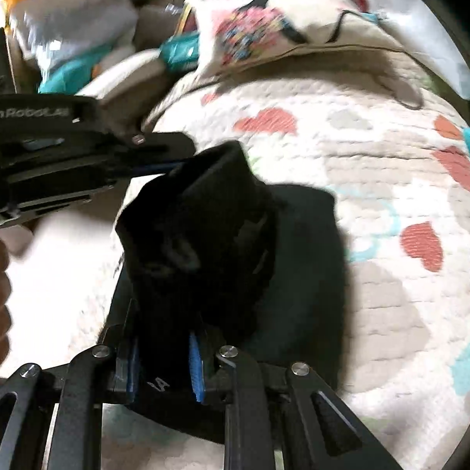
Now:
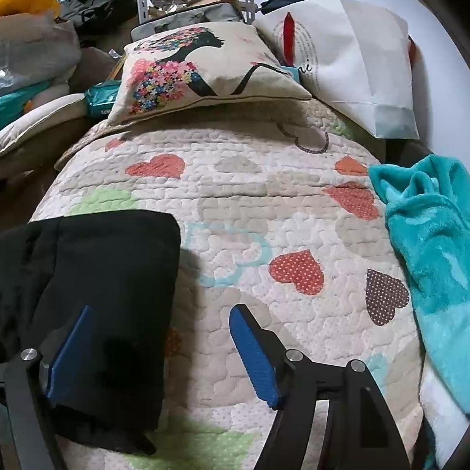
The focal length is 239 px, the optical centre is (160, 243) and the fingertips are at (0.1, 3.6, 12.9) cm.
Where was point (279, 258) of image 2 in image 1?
[407, 230]
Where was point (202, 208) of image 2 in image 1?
[327, 168]
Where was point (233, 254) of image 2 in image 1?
[367, 224]
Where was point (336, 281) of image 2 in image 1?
[451, 258]
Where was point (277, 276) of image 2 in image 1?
[407, 249]
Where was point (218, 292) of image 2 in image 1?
[359, 267]
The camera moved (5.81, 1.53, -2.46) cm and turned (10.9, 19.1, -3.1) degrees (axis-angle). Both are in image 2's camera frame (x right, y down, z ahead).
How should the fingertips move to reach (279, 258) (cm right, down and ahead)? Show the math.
Same point in image 1: (407, 230)
Lens distortion: too large to triangulate
Depth by eye: about 23.3 cm
Right of the camera: about 12.7 cm
Down from the camera: about 1.7 cm
Offset = (right, down, depth) - fingertips = (12.7, 1.7, 23.3) - (0.1, 3.6, 12.9) = (12.6, -1.9, 10.4) cm
Between the fingers? no
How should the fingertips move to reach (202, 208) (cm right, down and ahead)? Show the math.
Same point in image 1: (327, 168)
Lens distortion: too large to triangulate
Depth by eye: about 29.8 cm
Right of the camera = (x - centre x) * depth / focal length = (202 - 160) * 29.8 / 239 = 5.2 cm
Down from the camera = (y - centre y) * depth / focal length = (208 - 243) * 29.8 / 239 = -4.4 cm
Offset = (right, down, depth) - fingertips = (5.2, -4.4, 29.8) - (0.1, 3.6, 12.9) = (5.1, -8.0, 16.9) cm
Between the fingers? no
